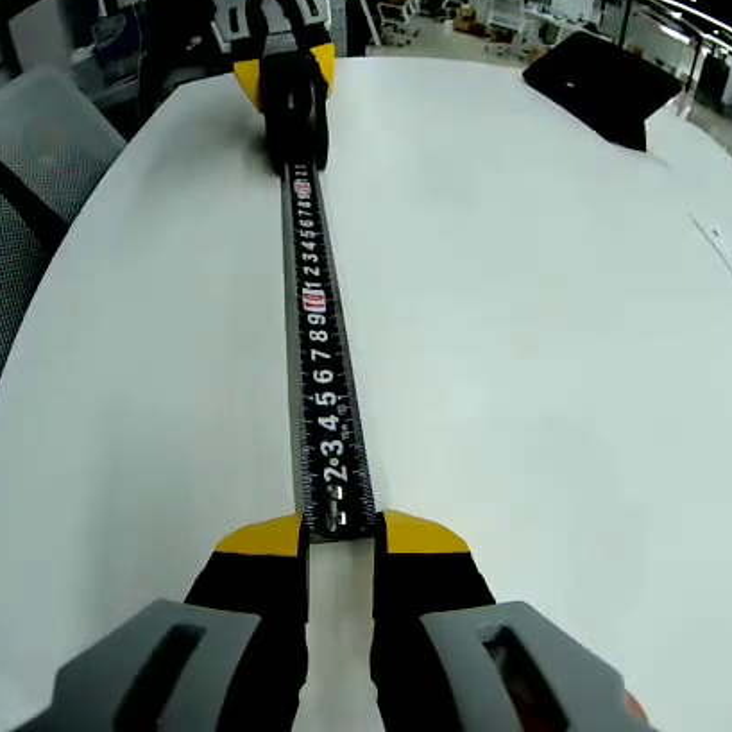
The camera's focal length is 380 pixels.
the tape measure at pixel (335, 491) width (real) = 2.6 cm
